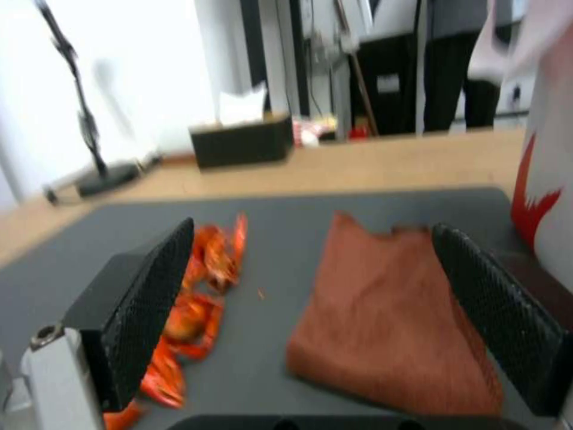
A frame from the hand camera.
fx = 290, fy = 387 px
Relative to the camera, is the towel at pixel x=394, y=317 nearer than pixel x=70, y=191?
yes

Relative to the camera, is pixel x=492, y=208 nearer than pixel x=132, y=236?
yes

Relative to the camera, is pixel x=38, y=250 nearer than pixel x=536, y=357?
no

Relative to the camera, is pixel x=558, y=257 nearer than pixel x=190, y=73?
yes

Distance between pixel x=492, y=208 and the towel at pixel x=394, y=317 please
The distance is about 232 mm.

